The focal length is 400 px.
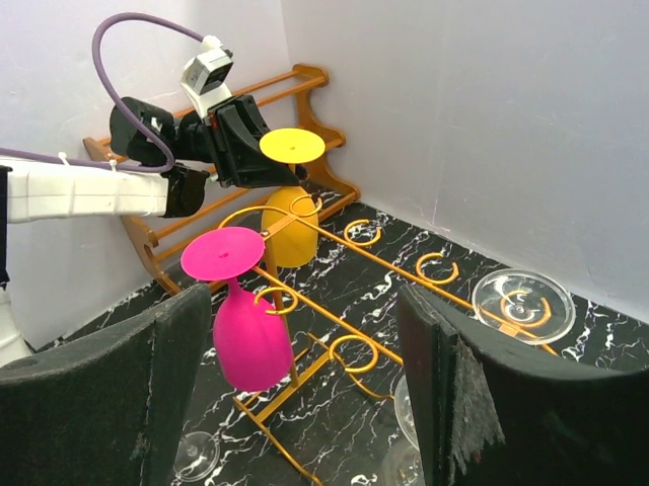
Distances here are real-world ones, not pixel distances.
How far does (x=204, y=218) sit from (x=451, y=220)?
54.2cm

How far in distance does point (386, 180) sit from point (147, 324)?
0.853 meters

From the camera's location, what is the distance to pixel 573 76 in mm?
574

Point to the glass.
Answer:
(290,225)

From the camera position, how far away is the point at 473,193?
782 mm

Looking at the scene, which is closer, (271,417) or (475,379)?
(475,379)

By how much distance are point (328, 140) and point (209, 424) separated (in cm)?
65.4

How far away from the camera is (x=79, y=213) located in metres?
0.423

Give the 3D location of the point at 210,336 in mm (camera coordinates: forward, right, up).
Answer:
(711, -205, -161)

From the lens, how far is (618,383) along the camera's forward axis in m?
0.044

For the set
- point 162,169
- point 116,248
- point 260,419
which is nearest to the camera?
point 162,169

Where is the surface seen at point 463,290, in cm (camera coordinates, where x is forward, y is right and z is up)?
(74.5, 26.0, -8.1)

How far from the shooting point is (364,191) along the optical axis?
97.9 cm

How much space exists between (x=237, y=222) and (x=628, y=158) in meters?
0.759

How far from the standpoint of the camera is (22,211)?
371 mm

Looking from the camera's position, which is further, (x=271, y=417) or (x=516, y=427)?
(x=271, y=417)

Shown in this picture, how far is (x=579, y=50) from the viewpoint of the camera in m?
0.554

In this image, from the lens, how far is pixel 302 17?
2.742 ft
